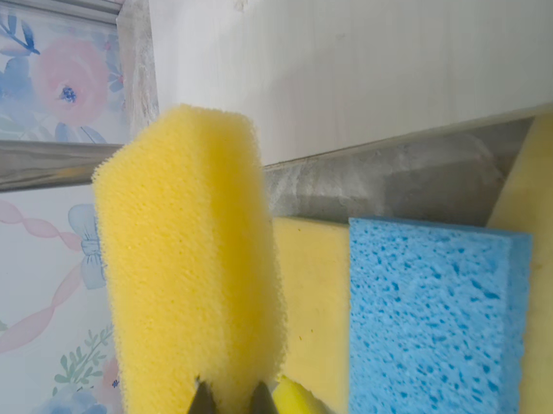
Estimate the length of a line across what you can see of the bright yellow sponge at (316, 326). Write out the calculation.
Real span ≈ 11.6 cm
Endpoints: (310, 220), (321, 399)
Apparent span = √((321 - 310)² + (399 - 220)²) = 179 px
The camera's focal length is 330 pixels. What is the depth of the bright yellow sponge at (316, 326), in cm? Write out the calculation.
Depth = focal length × real span / apparent span = 330 × 11.6 / 179 = 21.4 cm
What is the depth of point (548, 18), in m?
0.08
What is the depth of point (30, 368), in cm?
51.9
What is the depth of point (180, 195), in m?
0.09
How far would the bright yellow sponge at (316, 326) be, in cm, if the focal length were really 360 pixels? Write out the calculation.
Depth = focal length × real span / apparent span = 360 × 11.6 / 179 = 23.3 cm
